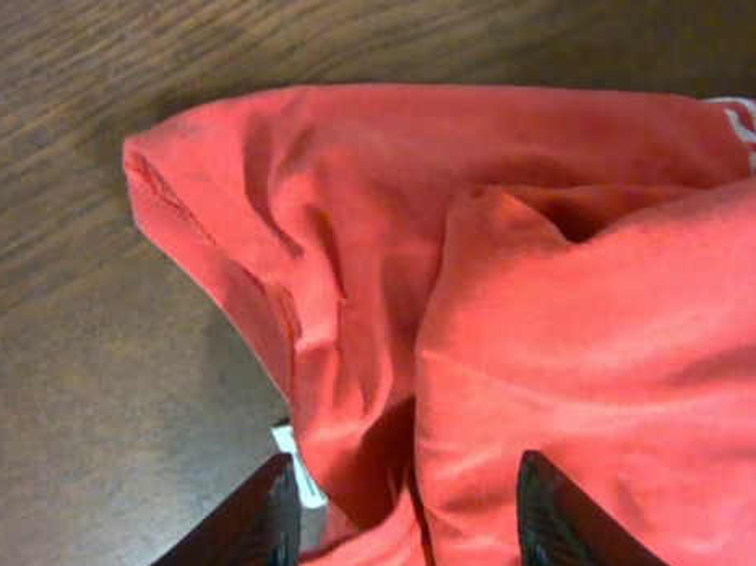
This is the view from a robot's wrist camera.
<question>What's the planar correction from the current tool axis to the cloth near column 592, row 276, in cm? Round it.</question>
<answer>right by 4 centimetres, up by 3 centimetres</answer>
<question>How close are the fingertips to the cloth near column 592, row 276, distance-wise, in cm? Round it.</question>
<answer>6 centimetres</answer>
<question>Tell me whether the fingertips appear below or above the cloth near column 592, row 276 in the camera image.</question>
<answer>below</answer>
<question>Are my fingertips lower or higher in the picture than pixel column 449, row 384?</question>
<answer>lower</answer>
